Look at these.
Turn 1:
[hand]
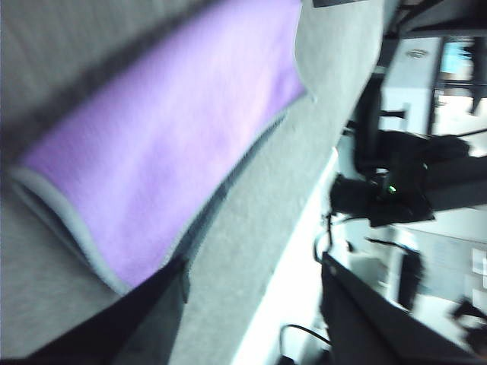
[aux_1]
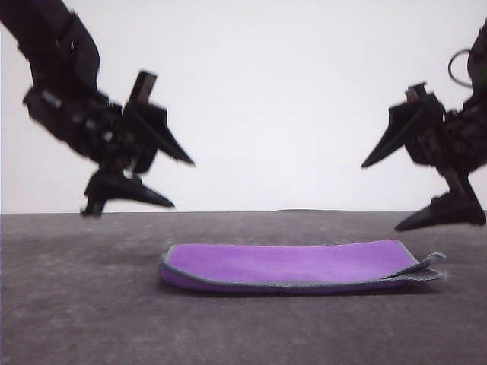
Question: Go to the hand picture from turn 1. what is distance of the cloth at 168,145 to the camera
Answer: around 7.4 in

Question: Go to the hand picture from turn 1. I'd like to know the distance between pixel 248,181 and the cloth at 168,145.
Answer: around 5.1 in

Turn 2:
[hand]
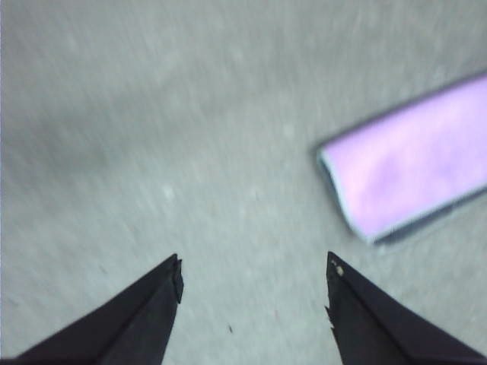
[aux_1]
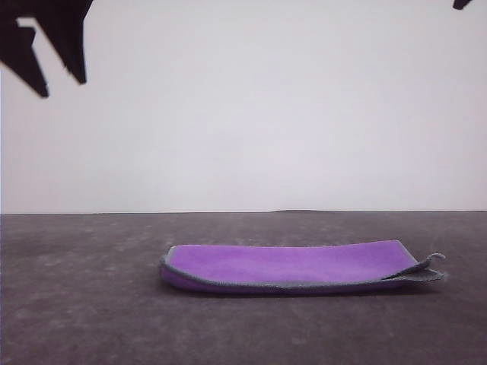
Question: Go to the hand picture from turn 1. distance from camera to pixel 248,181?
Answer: around 12.1 in

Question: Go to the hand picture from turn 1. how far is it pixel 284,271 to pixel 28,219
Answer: around 12.8 in

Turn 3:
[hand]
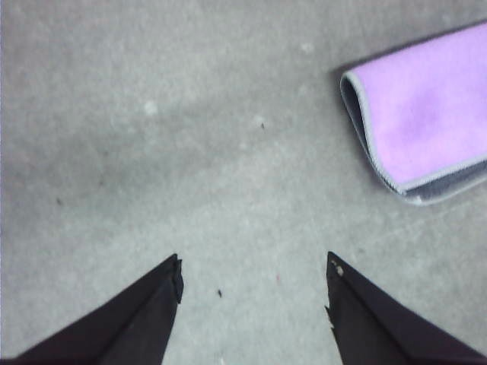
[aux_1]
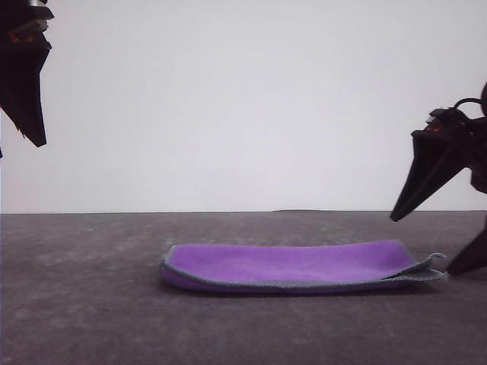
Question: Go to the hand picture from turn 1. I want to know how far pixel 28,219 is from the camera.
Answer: around 5.6 in

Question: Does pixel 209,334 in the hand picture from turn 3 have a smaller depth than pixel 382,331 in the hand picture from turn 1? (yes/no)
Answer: no

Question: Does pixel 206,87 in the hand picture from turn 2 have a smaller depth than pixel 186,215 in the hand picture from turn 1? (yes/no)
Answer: no

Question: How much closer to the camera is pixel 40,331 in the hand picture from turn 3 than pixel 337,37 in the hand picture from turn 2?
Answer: 4.8 in

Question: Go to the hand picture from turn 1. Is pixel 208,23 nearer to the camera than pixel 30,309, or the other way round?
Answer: pixel 30,309

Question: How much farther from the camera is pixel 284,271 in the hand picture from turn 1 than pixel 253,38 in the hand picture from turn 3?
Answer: 6.4 in

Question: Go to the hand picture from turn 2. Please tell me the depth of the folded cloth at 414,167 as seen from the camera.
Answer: around 13.6 in

